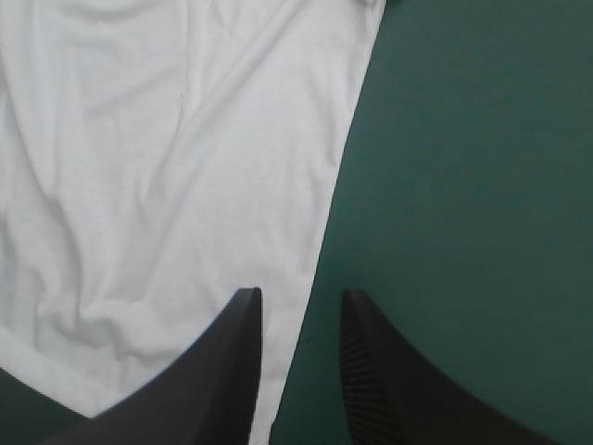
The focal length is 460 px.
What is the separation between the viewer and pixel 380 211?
340 mm

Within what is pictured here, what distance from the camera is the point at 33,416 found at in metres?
0.330

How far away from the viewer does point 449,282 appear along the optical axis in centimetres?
32.8

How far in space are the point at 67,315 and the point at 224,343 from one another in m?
0.298

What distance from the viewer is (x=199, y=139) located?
0.358 metres

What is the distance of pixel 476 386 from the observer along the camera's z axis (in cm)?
31.6

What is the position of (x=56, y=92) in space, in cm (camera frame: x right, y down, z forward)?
(-19.2, -8.7, 37.1)

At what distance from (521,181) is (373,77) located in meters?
0.134

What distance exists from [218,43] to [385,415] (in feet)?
1.152

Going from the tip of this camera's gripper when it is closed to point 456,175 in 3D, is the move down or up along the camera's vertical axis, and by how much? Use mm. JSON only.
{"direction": "up", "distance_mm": 51}

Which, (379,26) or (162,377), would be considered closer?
(162,377)

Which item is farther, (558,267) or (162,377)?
(558,267)

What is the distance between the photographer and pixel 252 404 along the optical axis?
0.359ft

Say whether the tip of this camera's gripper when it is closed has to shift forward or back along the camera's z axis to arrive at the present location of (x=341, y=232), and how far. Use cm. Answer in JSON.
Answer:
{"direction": "forward", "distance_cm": 21.7}

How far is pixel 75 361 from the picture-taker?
333 mm

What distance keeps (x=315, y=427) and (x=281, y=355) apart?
0.053 meters

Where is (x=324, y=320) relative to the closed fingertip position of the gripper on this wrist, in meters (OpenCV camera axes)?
(0.020, 0.054, 0.207)

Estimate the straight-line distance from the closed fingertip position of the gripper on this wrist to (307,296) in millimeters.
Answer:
214

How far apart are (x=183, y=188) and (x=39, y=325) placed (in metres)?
0.144

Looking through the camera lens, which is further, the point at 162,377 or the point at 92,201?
the point at 92,201

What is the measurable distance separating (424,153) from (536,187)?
82 mm

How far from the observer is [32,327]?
33.9 centimetres

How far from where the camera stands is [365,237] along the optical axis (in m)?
0.338

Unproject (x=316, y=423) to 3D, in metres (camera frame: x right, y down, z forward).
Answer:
(0.014, 0.154, 0.319)

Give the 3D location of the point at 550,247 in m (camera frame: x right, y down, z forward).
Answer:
(0.180, 0.032, 0.326)
